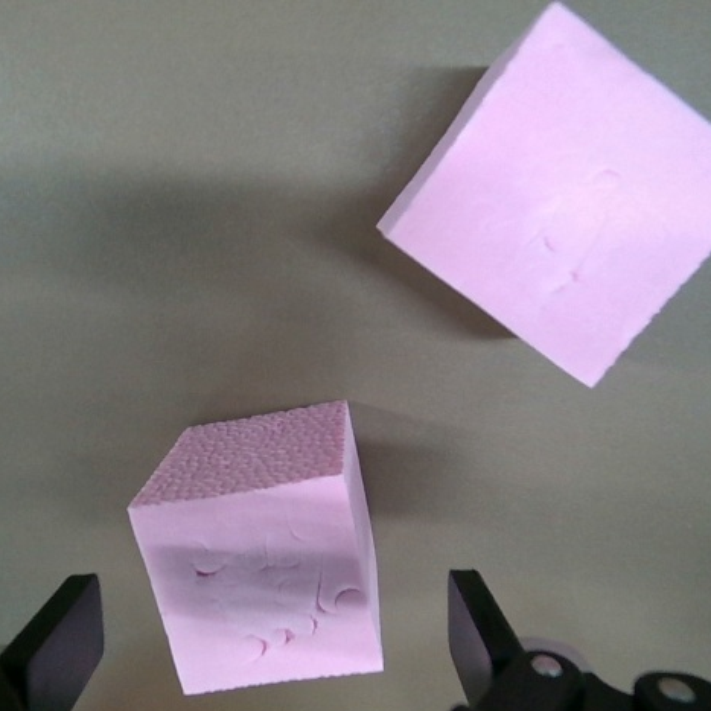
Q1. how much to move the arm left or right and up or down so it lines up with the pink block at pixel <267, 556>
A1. Left: 2 millimetres, then up: 9 millimetres

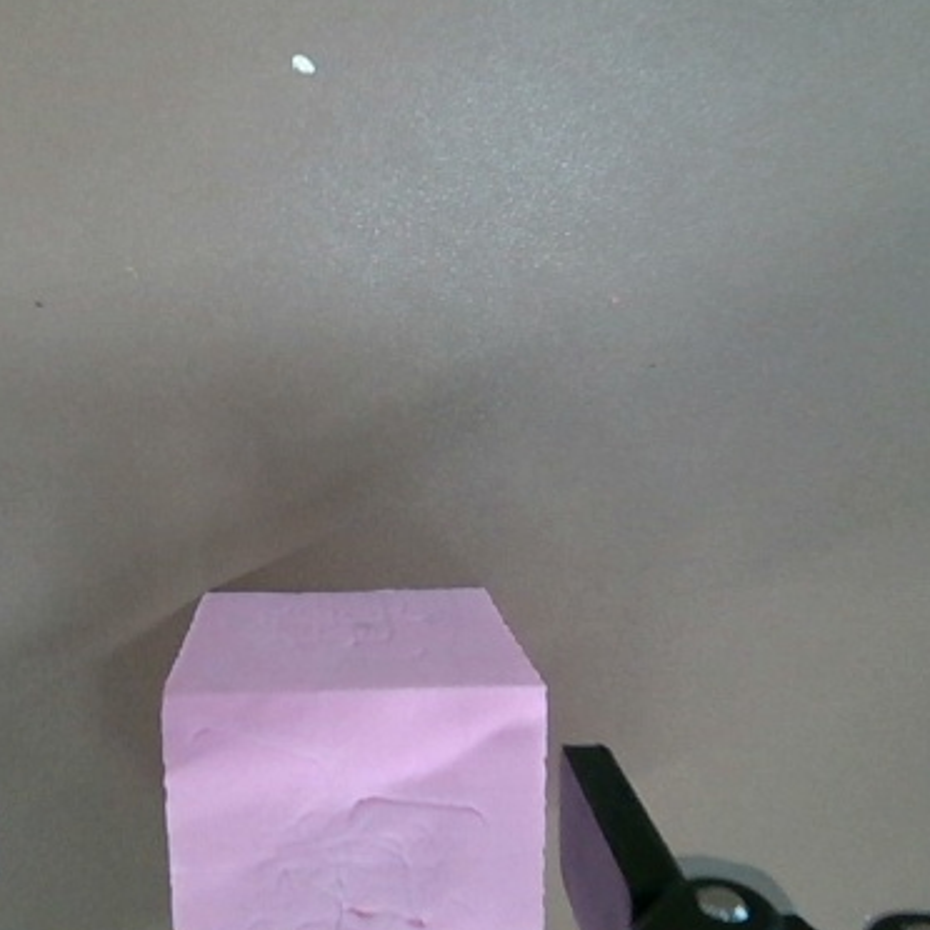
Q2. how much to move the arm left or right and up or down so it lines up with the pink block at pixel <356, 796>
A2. Right: 14 millimetres, then down: 3 millimetres

